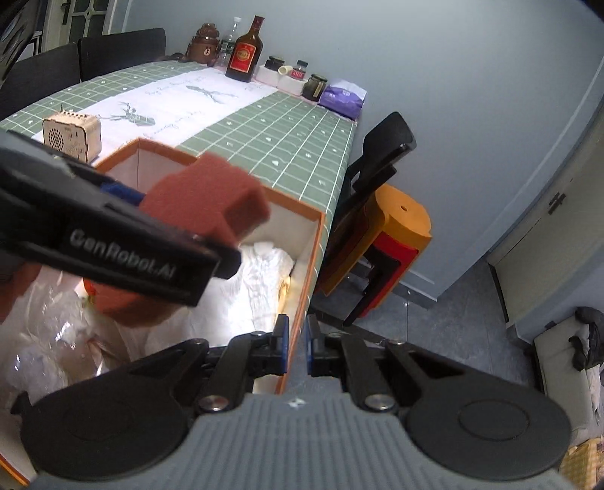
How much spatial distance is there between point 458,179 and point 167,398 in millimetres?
1281

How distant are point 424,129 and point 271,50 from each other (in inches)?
26.50

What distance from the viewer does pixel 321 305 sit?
4.280 feet

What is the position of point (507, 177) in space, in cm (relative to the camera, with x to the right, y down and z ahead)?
(92.5, -33.5, 96.2)

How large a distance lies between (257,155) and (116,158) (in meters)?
0.33

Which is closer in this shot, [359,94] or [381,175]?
[381,175]

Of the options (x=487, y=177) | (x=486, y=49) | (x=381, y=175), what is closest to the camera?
(x=381, y=175)

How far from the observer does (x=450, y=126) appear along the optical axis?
0.92 m

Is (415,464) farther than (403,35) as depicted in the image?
No

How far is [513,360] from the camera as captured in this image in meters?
1.55

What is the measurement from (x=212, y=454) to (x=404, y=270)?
1.09 m

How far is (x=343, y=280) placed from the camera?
4.774 feet

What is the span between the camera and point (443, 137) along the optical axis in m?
0.96

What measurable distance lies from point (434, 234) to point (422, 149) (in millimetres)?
437

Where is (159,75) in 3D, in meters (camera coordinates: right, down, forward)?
(-0.434, -0.564, 0.686)

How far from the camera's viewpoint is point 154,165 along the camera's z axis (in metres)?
0.27

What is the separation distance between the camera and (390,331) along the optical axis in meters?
1.35

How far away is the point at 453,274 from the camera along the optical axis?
137.4cm

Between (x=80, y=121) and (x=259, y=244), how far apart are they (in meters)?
0.34

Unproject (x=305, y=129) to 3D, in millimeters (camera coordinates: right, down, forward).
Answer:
(22, -333, 708)

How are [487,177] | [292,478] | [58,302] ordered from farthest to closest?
[487,177] > [58,302] > [292,478]

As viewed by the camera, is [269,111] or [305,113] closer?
[269,111]

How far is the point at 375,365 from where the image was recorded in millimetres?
74
